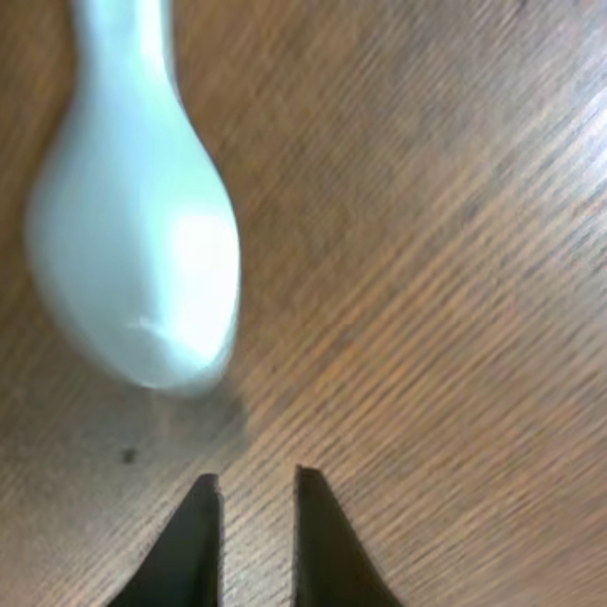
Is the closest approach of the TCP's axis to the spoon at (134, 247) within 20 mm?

No

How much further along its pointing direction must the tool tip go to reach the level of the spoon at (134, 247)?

17 mm

